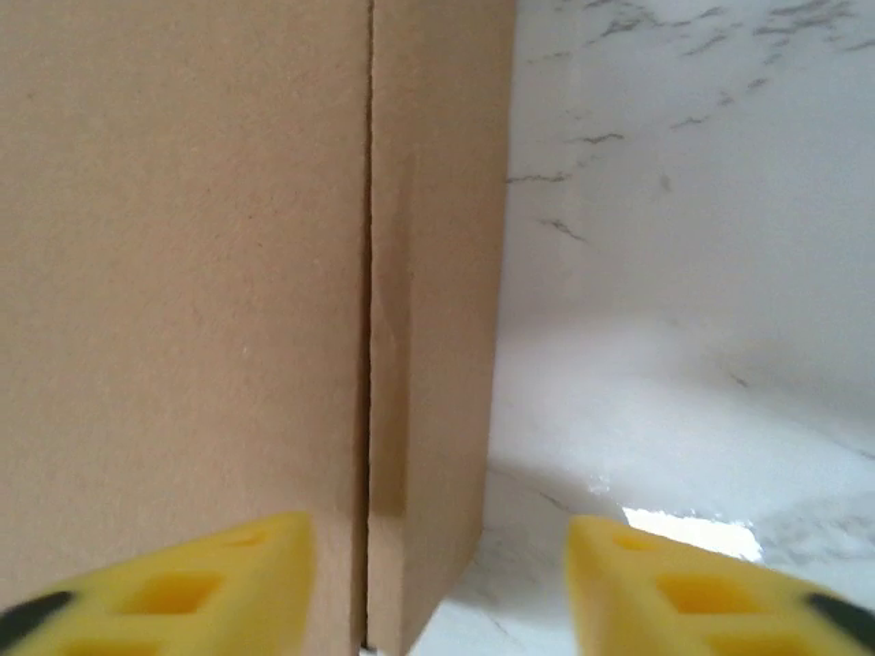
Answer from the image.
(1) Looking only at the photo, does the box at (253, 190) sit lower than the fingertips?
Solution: no
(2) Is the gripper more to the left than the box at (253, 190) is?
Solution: no
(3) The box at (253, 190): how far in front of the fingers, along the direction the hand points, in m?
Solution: 0.026 meters
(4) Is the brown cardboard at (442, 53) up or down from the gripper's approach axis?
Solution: up
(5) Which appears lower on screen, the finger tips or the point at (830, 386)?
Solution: the finger tips
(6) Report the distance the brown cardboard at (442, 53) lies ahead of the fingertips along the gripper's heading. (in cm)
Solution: 3.1 centimeters
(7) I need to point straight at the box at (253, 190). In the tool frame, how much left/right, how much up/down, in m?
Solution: left: 0.033 meters; up: 0.055 meters
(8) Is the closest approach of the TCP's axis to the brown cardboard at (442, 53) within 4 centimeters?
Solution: no
